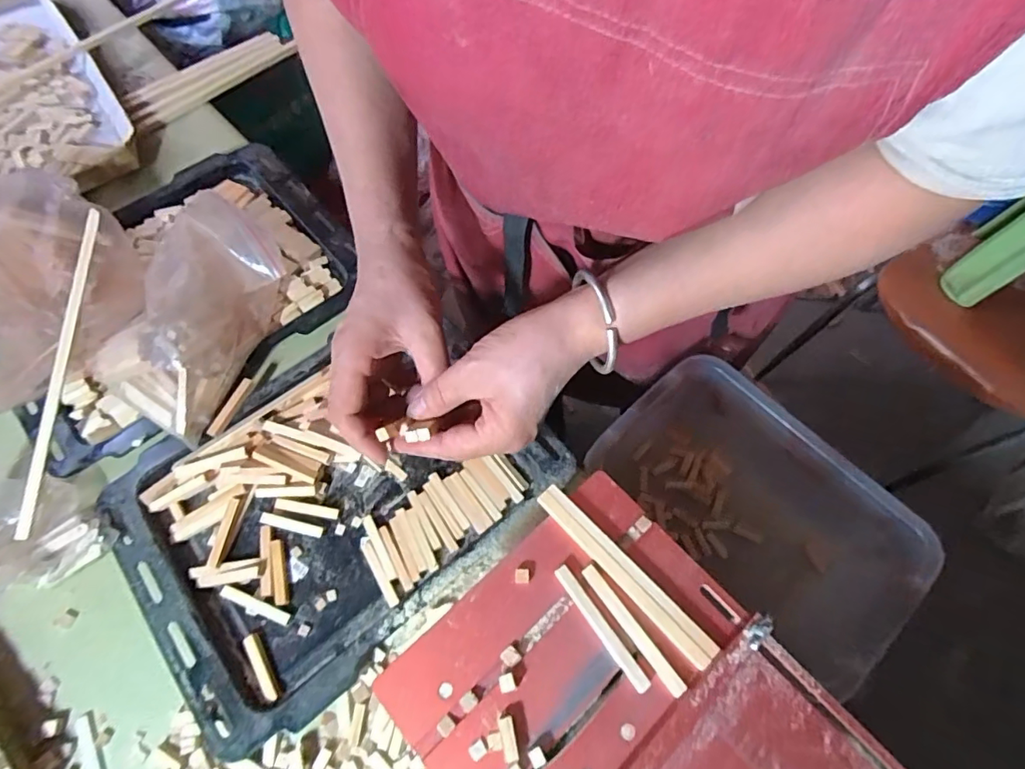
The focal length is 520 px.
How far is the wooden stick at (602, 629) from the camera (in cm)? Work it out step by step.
Opposite edges: (558, 568), (646, 690)
Actual span ~ 9.2 cm
Span in pixels = sqrt((646 - 558)**2 + (690 - 568)**2) = 150 px
Distance = focal length * actual span / span in pixels = 520 * 9.2 / 150 = 31.9 cm
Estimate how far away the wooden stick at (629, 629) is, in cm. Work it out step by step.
Opposite edges: (585, 567), (682, 694)
Actual span ~ 9.7 cm
Span in pixels = sqrt((682 - 585)**2 + (694 - 567)**2) = 160 px
Distance = focal length * actual span / span in pixels = 520 * 9.7 / 160 = 31.5 cm
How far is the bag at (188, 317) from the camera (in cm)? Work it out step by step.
Opposite edges: (255, 219), (132, 406)
Actual span ~ 20.5 cm
Span in pixels = sqrt((255 - 132)**2 + (406 - 219)**2) = 224 px
Distance = focal length * actual span / span in pixels = 520 * 20.5 / 224 = 47.6 cm
